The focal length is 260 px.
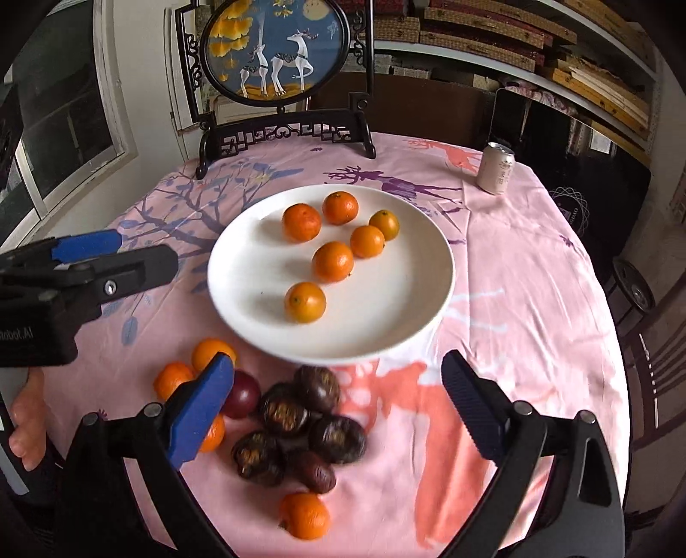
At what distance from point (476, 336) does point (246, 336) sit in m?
0.21

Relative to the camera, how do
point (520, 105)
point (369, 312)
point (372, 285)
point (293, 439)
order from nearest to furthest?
point (293, 439) < point (369, 312) < point (372, 285) < point (520, 105)

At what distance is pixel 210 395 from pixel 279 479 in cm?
11.0

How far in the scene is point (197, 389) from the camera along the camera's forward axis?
80 mm

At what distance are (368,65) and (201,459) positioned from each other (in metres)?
0.67

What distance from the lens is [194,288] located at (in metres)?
0.27

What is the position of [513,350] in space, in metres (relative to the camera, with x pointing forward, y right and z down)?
(0.212, 0.171, 0.069)

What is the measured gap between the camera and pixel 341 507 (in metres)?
0.14

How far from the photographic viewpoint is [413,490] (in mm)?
143

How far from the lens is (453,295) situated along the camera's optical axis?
26.2 centimetres

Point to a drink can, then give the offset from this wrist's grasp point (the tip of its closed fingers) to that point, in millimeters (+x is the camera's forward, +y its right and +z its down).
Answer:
(496, 174), offset (260, 284, -228)

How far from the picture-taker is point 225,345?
0.20 m

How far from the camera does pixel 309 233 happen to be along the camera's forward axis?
29.1 cm

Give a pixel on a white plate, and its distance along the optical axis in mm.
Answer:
(386, 318), 241 mm

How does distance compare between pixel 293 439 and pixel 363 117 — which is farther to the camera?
pixel 363 117

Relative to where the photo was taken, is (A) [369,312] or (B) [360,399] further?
(A) [369,312]

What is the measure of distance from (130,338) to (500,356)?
1.278ft

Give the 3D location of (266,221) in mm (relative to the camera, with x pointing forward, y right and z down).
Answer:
(325, -93, -75)

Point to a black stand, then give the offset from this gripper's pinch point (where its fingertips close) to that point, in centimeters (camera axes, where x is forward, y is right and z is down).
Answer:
(283, 129), offset (38.5, -12.6, -37.4)

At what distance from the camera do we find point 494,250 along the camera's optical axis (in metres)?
0.31
